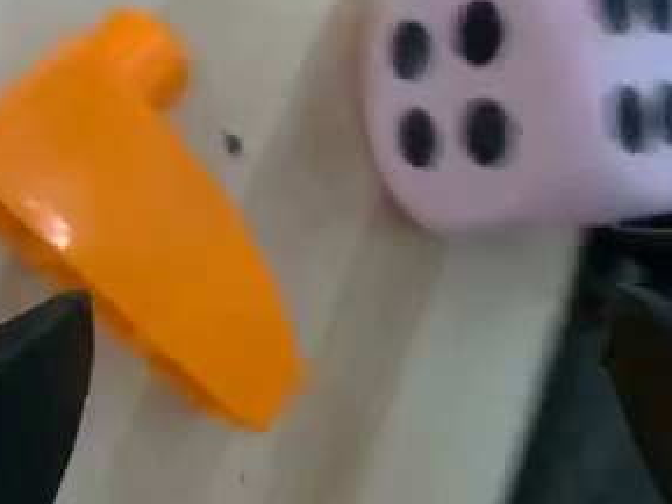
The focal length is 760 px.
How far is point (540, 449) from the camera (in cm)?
26.6
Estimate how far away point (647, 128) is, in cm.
17.7
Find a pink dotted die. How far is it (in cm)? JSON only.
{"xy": [549, 66], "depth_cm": 17.7}
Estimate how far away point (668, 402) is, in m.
0.092
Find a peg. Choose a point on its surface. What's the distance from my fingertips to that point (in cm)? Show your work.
Where the fingertips would meet: at (358, 321), depth ≈ 11.0 cm
Peg: at (122, 228), depth ≈ 15.6 cm
Ahead = object depth − fingertip depth = 15.6 − 11.0 = 4.6 cm
Right of the fingertips ≈ -4.4 cm
Down from the fingertips ≈ -1.1 cm
Total distance = √(ahead² + right² + down²) = √(4.6² + (-4.4)² + (-1.1)²) = 6.5 cm
